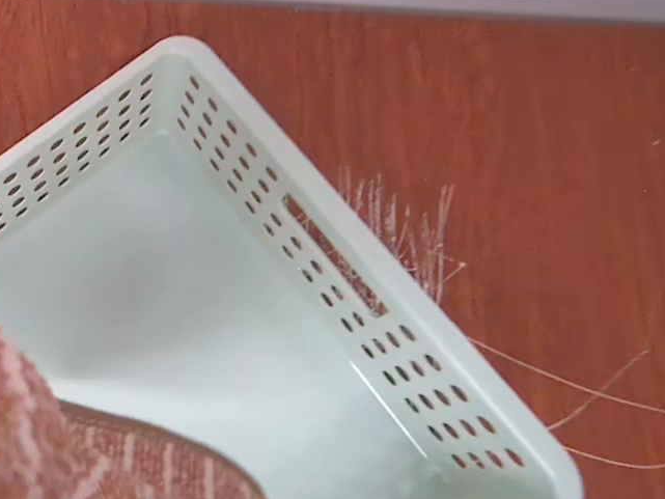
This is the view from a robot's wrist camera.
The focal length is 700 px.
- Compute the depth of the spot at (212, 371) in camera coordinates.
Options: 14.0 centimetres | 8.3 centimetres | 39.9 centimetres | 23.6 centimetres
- 39.9 centimetres
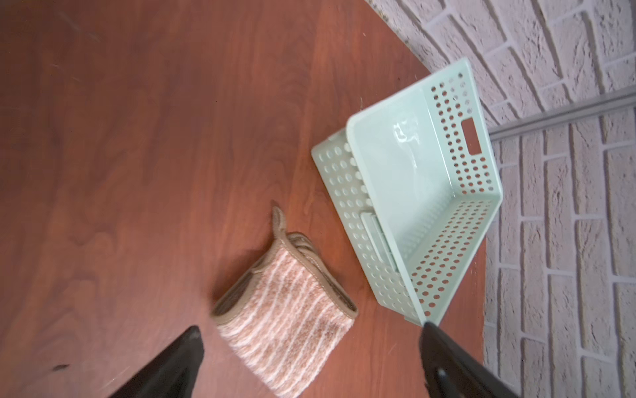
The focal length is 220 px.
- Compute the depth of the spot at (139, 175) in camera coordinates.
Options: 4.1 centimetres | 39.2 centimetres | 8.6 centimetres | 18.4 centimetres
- 18.4 centimetres
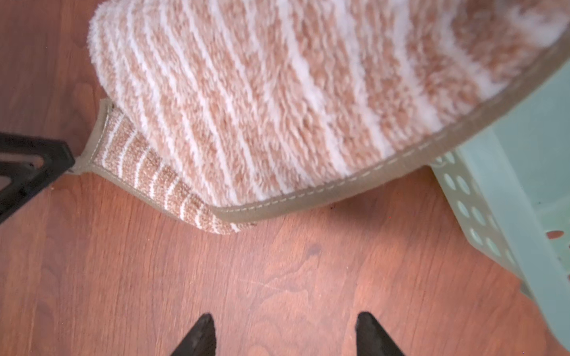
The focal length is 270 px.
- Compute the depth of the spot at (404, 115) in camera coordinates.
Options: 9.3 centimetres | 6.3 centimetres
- 6.3 centimetres
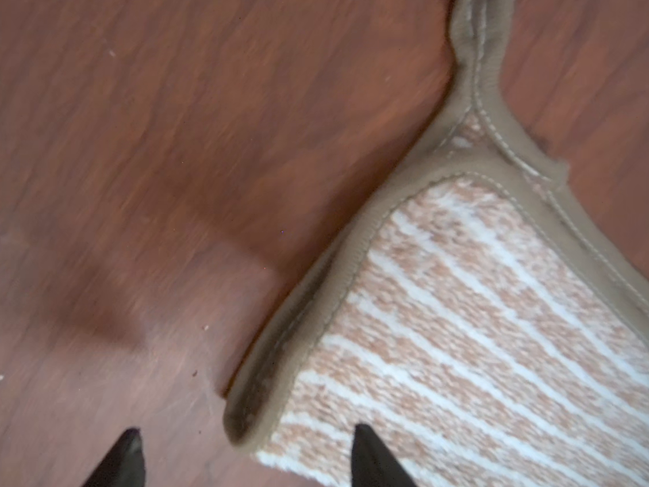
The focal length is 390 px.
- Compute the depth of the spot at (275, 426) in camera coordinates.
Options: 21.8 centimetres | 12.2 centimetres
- 12.2 centimetres
